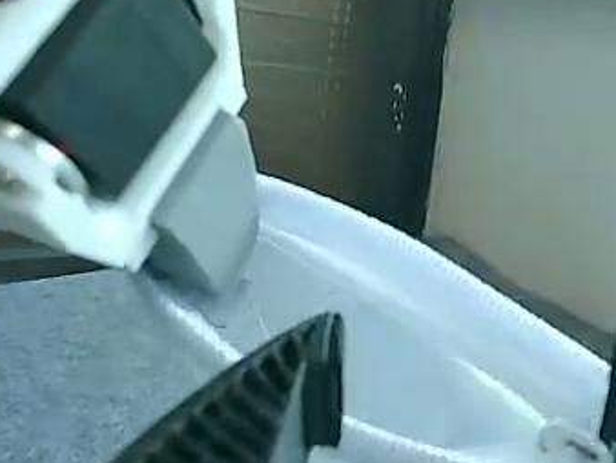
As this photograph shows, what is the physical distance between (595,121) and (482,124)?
0.133 metres

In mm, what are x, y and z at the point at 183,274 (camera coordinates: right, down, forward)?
(-25, 8, 169)

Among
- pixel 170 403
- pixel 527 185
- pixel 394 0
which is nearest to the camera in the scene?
pixel 170 403

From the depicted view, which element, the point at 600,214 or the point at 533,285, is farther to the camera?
the point at 533,285

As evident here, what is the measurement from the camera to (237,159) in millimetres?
163

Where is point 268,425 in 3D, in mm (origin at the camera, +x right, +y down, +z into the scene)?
(-5, 24, 103)

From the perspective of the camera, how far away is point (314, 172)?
2.515ft

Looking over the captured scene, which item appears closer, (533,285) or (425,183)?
(533,285)

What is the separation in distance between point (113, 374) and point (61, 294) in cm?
12.0

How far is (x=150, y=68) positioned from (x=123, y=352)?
0.392 m

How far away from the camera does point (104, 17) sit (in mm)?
128

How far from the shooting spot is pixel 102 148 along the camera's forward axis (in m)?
0.135

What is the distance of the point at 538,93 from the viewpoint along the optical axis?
2.126ft

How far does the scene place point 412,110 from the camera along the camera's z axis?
77.0 centimetres

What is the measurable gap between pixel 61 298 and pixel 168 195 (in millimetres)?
451

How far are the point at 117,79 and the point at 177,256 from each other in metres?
0.039

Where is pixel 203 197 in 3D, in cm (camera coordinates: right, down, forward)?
(-1.9, -0.6, 15.6)

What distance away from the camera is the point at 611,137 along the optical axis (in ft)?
1.910

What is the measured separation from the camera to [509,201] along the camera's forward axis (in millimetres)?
688

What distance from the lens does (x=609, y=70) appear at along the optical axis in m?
0.580

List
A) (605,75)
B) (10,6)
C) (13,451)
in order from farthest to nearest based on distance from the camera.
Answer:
(605,75)
(13,451)
(10,6)

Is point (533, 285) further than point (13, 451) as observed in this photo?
Yes

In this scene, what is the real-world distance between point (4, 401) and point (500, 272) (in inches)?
16.04
